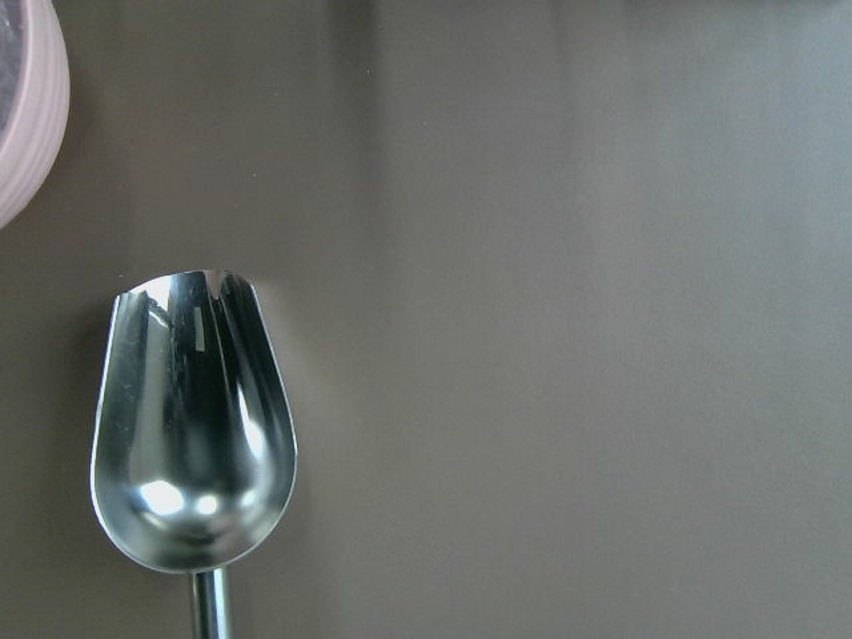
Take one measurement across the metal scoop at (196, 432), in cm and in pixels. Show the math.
Actual size ~ 14.6 cm
Edge pixels: (181, 572), (215, 271)
Apparent size = sqrt((215 - 181)**2 + (572 - 271)**2) = 303 px
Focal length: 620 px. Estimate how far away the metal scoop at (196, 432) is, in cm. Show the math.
Depth = focal length * actual size / apparent size = 620 * 14.6 / 303 = 29.9 cm
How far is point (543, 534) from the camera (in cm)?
33.8
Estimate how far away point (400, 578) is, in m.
0.334
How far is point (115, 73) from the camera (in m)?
0.325
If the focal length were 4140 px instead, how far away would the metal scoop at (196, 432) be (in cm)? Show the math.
Depth = focal length * actual size / apparent size = 4140 * 14.6 / 303 = 199.5 cm
